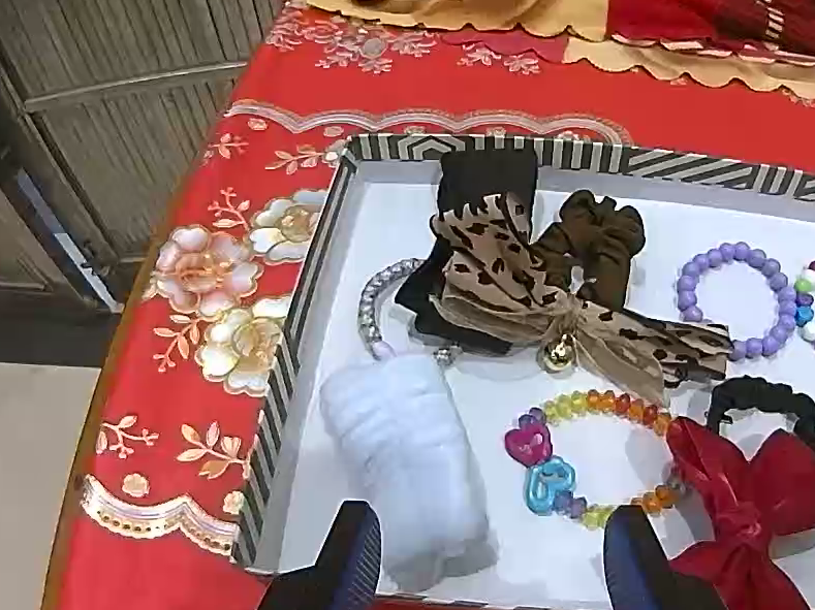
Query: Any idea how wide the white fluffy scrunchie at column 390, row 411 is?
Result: My estimate is 4.4 centimetres.
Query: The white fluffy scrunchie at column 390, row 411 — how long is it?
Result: My estimate is 8.1 centimetres.
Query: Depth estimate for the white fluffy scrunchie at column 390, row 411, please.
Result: It's 23.2 centimetres away.
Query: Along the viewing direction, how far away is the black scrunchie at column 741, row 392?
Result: Roughly 26.3 centimetres.
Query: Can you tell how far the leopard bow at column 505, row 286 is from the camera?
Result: Somewhere near 26.0 centimetres.
